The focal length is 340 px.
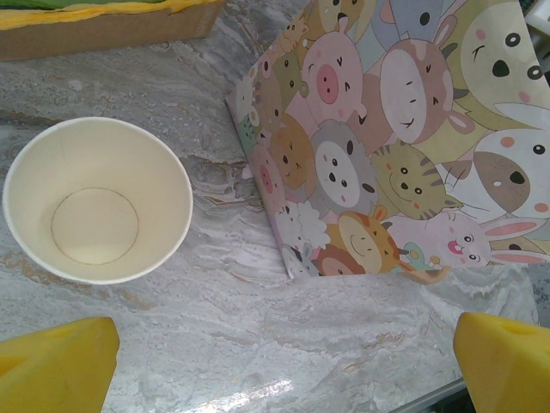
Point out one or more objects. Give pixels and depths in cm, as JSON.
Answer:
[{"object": "lidless cup", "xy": [99, 202], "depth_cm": 26.6}]

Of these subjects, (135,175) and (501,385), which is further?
(135,175)

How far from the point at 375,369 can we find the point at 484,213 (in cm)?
30.2

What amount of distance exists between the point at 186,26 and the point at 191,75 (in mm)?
46

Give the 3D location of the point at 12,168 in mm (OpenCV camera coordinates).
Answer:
(-123, -18, 153)

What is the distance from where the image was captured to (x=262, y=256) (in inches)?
14.04

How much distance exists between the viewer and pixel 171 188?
0.213 m

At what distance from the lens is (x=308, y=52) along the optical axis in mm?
234

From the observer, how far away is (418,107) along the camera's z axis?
0.177 m

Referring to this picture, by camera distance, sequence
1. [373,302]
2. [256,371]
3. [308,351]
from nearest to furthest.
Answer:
[256,371] < [308,351] < [373,302]

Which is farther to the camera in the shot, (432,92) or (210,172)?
(210,172)

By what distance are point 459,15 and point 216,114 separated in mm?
258

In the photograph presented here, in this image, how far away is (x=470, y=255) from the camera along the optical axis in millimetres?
192

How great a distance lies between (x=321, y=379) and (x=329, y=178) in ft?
0.775

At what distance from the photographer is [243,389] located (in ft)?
1.051

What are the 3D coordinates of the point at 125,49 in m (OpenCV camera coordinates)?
(-0.148, -0.152, 0.322)

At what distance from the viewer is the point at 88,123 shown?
17.6cm

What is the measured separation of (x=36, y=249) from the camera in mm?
169
